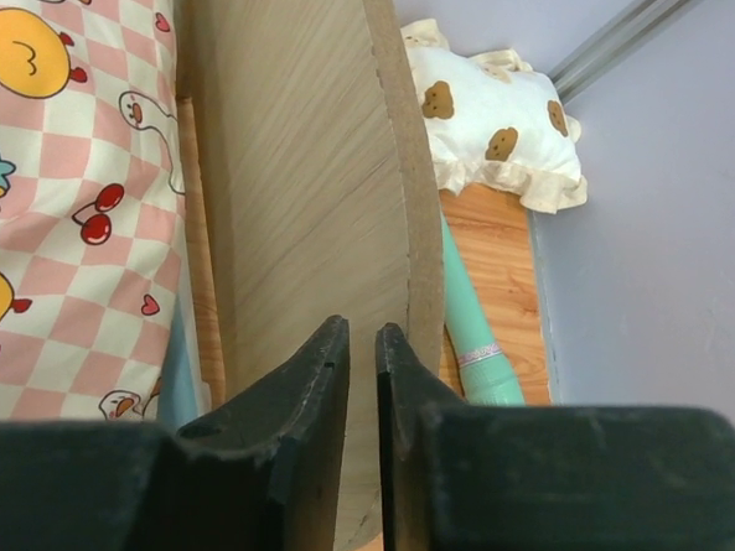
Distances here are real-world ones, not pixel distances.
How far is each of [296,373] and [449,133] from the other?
0.409 meters

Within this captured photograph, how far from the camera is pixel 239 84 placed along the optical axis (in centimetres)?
27.7

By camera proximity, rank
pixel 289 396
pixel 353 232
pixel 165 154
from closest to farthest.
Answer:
1. pixel 289 396
2. pixel 353 232
3. pixel 165 154

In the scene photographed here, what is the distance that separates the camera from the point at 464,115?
47.9 centimetres

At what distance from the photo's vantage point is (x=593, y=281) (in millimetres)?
541

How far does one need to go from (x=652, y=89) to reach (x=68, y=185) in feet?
1.719

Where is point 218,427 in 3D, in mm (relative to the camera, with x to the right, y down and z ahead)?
(-21, 22, 77)

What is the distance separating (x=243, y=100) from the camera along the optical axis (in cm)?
27.3

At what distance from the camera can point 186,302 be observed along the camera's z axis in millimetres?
253

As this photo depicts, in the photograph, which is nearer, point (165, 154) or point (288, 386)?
point (288, 386)

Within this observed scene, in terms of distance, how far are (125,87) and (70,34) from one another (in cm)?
2.7

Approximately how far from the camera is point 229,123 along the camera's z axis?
0.297 m

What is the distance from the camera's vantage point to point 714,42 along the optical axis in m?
0.461

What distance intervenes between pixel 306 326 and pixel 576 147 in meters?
0.486

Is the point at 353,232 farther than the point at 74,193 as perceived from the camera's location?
No

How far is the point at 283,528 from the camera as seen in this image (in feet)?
0.227

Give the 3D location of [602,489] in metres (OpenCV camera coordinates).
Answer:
(0.014, 0.013, 0.031)

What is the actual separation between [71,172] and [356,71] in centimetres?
11.5

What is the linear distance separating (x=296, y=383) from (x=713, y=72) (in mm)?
526

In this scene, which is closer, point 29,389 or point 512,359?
point 29,389

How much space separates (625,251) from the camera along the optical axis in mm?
514

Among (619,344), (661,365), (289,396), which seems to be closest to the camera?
(289,396)

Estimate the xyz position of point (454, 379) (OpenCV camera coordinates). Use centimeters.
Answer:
(7.4, 8.8, 45.0)
